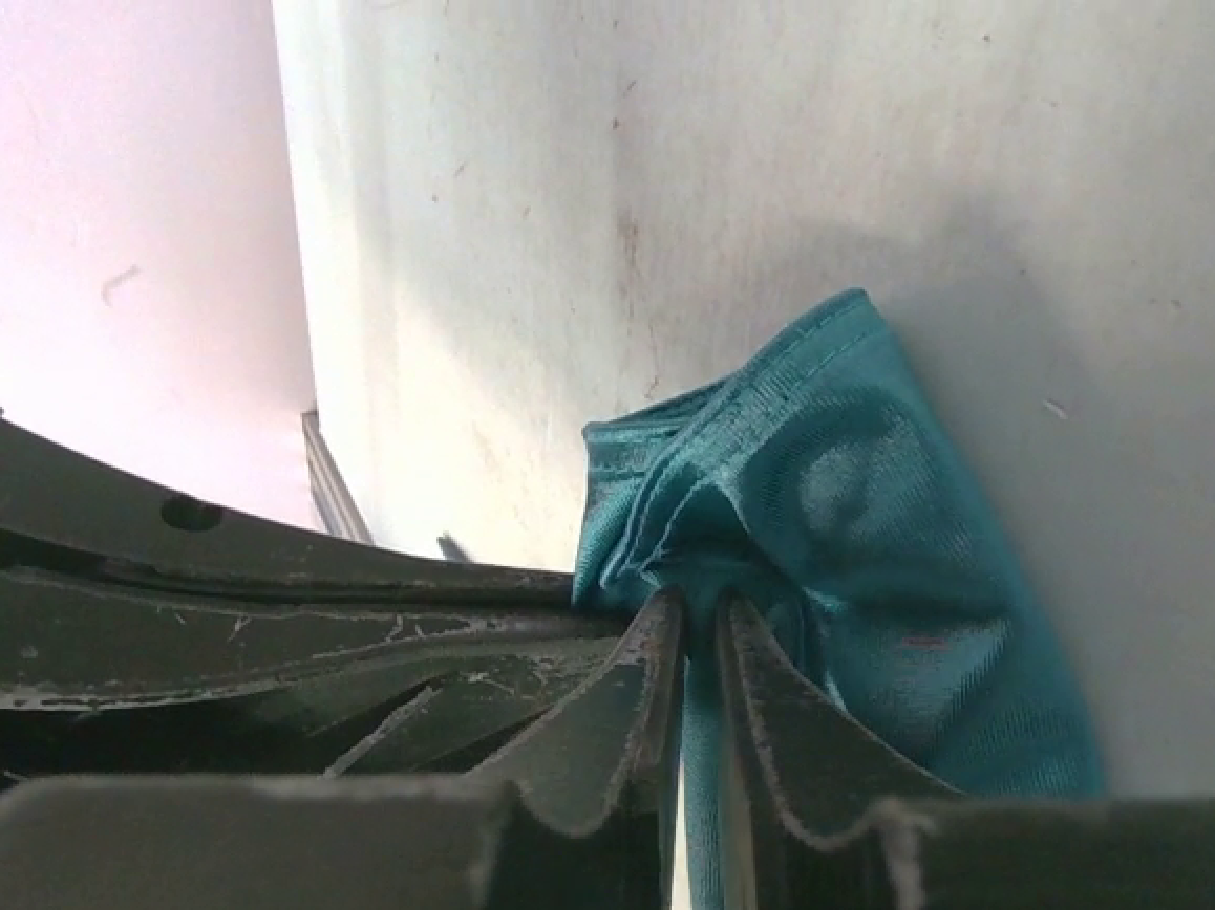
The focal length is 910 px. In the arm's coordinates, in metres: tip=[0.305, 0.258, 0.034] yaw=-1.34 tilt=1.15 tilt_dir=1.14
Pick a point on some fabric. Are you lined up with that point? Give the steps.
Fabric: pixel (783, 491)
Going straight down, the gripper lands at: (815, 580)
Error right in the picture ≈ 0.017 m, ignoring height (the point only appears left of the landing spot because of the viewpoint)
Error up in the picture ≈ 0.023 m
Picture right, in the arm's axes = (cos(yaw), sin(yaw)) = (cos(-1.34), sin(-1.34)) = (0.229, -0.973)
Picture up, in the arm's axes = (-sin(yaw), cos(yaw)) = (0.973, 0.229)
Move = error right × picture right + error up × picture up = 0.017 × (0.229, -0.973) + 0.023 × (0.973, 0.229) = (0.026, -0.011) m
Goal = tip + move = (0.305, 0.258) + (0.026, -0.011) = (0.331, 0.247) m
Distance to move = √(0.026² + (-0.011)²) = 0.028 m
Lined up (within 0.02 m)? 0.028 ≥ 0.02, so no
